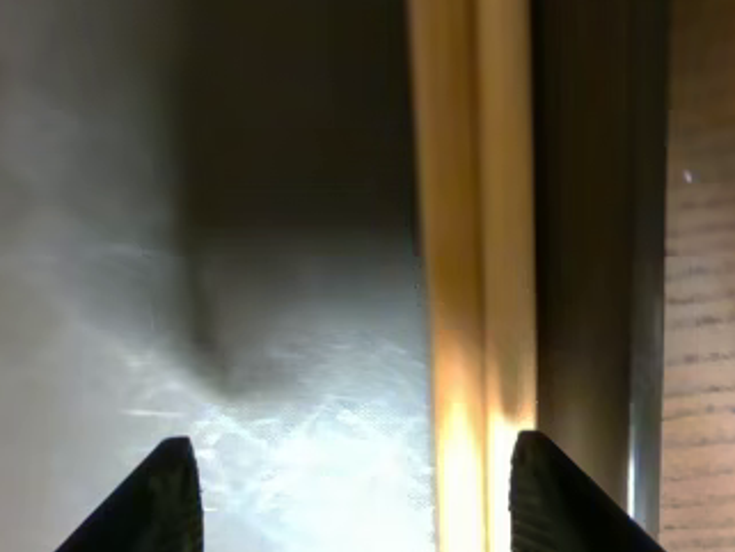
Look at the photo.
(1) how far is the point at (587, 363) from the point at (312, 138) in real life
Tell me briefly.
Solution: approx 5.1cm
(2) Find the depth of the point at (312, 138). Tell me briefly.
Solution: That's 10.1cm.
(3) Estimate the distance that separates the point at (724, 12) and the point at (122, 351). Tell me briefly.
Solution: Straight line: 9.7cm.
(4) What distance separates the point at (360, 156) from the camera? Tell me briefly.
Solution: 10.2cm or so.
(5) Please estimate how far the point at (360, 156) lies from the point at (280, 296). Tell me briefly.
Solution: About 2.4cm, straight-line.
